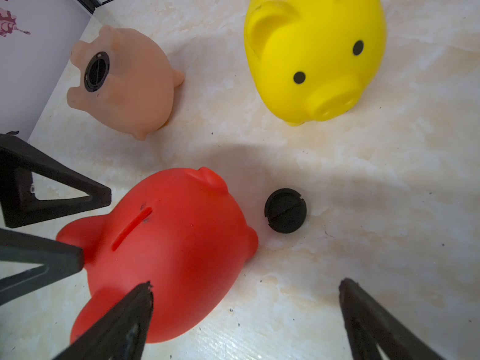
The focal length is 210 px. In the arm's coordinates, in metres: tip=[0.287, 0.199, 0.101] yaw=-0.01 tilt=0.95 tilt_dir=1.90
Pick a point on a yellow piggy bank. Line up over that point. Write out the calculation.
Yellow piggy bank: pixel (314, 57)
Where the gripper would land: (291, 285)
Gap right in the picture ≈ 0.046 m
Gap up in the picture ≈ 0.125 m
Picture right, in the arm's axes = (cos(yaw), sin(yaw)) = (cos(-0.01), sin(-0.01)) = (1.000, -0.010)
Picture up, in the arm's axes = (-sin(yaw), cos(yaw)) = (0.010, 1.000)
Move = gap right × picture right + gap up × picture up = 0.046 × (1.000, -0.010) + 0.125 × (0.010, 1.000) = (0.047, 0.125) m
New position = tip + move = (0.287, 0.199) + (0.047, 0.125) = (0.334, 0.324) m
Distance to move = √(0.047² + 0.125²) = 0.134 m
Lined up to begin with (within 0.02 m)? 0.134 ≥ 0.02, so no
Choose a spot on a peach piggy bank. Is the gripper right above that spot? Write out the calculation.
Peach piggy bank: pixel (123, 82)
Where the gripper would land: (291, 285)
Gap right in the picture ≈ -0.141 m
Gap up in the picture ≈ 0.181 m
Picture right, in the arm's axes = (cos(yaw), sin(yaw)) = (cos(-0.01), sin(-0.01)) = (1.000, -0.010)
Picture up, in the arm's axes = (-sin(yaw), cos(yaw)) = (0.010, 1.000)
Move = gap right × picture right + gap up × picture up = -0.141 × (1.000, -0.010) + 0.181 × (0.010, 1.000) = (-0.139, 0.182) m
New position = tip + move = (0.287, 0.199) + (-0.139, 0.182) = (0.148, 0.381) m
Distance to move = √((-0.139)² + 0.182²) = 0.229 m
Lined up (within 0.02 m)? 0.229 ≥ 0.02, so no
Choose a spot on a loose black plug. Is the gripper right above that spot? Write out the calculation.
Loose black plug: pixel (285, 209)
Where the gripper would land: (291, 285)
Gap right in the picture ≈ 0.001 m
Gap up in the picture ≈ 0.057 m
Picture right, in the arm's axes = (cos(yaw), sin(yaw)) = (cos(-0.01), sin(-0.01)) = (1.000, -0.010)
Picture up, in the arm's axes = (-sin(yaw), cos(yaw)) = (0.010, 1.000)
Move = gap right × picture right + gap up × picture up = 0.001 × (1.000, -0.010) + 0.057 × (0.010, 1.000) = (0.002, 0.057) m
New position = tip + move = (0.287, 0.199) + (0.002, 0.057) = (0.289, 0.256) m
Distance to move = √(0.002² + 0.057²) = 0.057 m
Lined up (within 0.02 m)? 0.057 ≥ 0.02, so no
